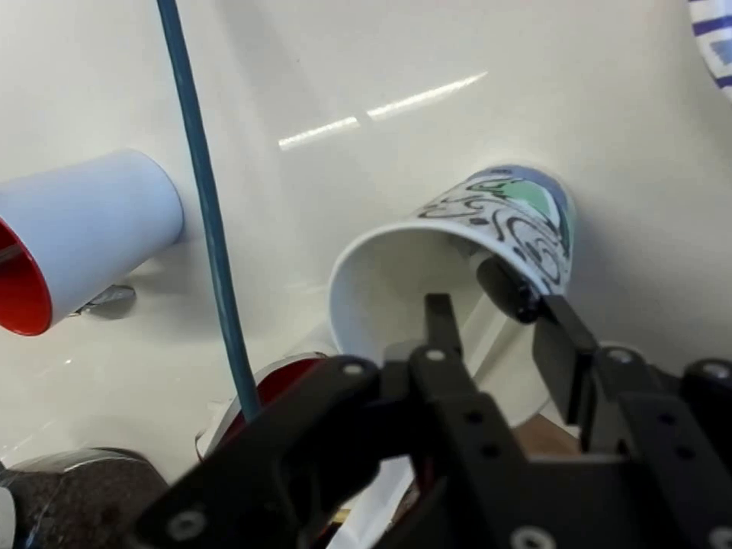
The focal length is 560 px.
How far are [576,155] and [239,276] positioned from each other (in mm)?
243

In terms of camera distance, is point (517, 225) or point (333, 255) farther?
point (333, 255)

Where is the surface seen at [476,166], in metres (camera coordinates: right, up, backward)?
(0.056, 0.054, -0.280)

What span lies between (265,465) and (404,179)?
0.229 meters

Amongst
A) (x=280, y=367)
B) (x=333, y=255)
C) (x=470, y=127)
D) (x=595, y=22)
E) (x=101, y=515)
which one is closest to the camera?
(x=595, y=22)

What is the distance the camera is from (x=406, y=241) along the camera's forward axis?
219 millimetres

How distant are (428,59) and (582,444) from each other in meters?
0.198

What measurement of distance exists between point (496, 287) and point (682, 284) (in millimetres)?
127

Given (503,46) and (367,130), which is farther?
(367,130)

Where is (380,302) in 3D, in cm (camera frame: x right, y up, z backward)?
(0.6, -1.1, -22.0)

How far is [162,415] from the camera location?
543 mm

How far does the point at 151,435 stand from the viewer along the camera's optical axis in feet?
1.878

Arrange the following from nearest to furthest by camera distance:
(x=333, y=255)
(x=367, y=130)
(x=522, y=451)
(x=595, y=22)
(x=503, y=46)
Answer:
(x=522, y=451)
(x=595, y=22)
(x=503, y=46)
(x=367, y=130)
(x=333, y=255)

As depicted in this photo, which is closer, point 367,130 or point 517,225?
point 517,225

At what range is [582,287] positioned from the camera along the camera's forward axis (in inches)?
11.16

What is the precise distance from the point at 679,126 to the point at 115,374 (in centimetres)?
51.3

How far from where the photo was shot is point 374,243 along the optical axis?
0.677ft

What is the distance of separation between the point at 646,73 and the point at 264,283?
264 mm

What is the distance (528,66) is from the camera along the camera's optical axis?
0.813ft

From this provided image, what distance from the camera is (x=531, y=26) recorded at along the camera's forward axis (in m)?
0.240

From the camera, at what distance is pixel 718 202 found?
0.237 m

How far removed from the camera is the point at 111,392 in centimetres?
56.7

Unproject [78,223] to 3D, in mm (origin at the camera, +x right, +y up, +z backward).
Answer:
(-162, 29, -323)
